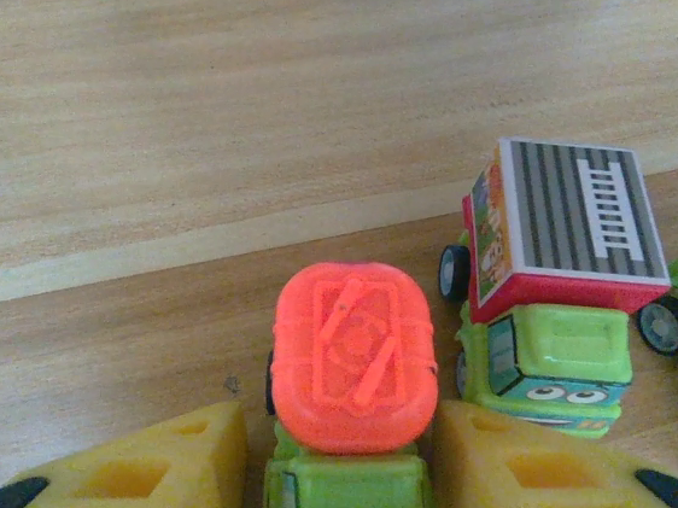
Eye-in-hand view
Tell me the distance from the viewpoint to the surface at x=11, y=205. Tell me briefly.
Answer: The surface at x=11, y=205 is at a depth of 118 millimetres.
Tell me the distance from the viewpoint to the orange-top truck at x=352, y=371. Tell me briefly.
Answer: The orange-top truck at x=352, y=371 is at a depth of 68 millimetres.
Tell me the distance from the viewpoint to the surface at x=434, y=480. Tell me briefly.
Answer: The surface at x=434, y=480 is at a depth of 92 millimetres.
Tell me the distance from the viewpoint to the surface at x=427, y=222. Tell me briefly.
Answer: The surface at x=427, y=222 is at a depth of 121 millimetres.
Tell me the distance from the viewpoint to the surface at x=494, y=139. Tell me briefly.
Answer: The surface at x=494, y=139 is at a depth of 135 millimetres.
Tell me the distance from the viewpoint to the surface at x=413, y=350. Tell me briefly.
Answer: The surface at x=413, y=350 is at a depth of 71 millimetres.
